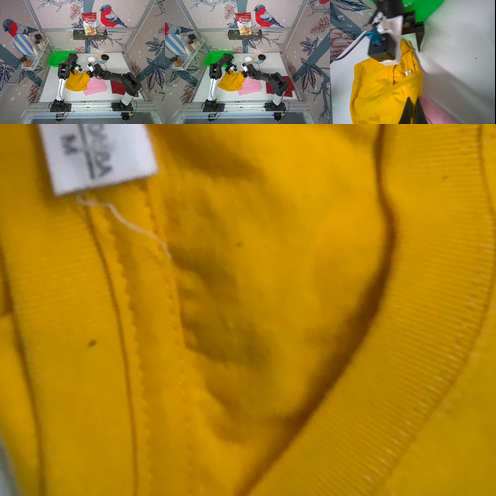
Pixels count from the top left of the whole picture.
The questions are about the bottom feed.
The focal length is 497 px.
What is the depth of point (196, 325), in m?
0.095
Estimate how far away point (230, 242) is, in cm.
9.1
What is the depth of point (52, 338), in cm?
9.1
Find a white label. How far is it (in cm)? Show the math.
Position in the image: (97, 136)
Edges: (44, 148), (145, 126)
Span in pixels = sqrt((145 - 44)^2 + (148 - 126)^2) = 103 px
Real span: about 1.7 cm
Distance from the camera = focal length * real span / span in pixels = 497 * 1.7 / 103 = 8.2 cm
